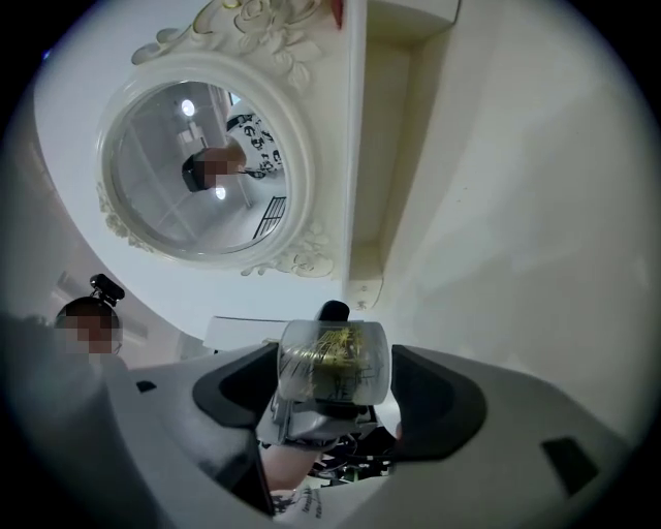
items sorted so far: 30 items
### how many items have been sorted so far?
30 items have been sorted so far.

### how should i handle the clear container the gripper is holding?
grip it gently by its sides

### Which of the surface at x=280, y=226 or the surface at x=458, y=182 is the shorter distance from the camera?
The surface at x=458, y=182

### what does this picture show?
a gripper holds a clear container with something yellowish in it, near an ornate white-framed round mirror that reflects a person wearing a head-mounted device.

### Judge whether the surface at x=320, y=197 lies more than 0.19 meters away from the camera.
Yes

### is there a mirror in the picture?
yes, there's a round mirror in a white frame.

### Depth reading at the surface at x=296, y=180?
About 0.242 meters

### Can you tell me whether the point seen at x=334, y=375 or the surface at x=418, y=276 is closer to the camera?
The point seen at x=334, y=375

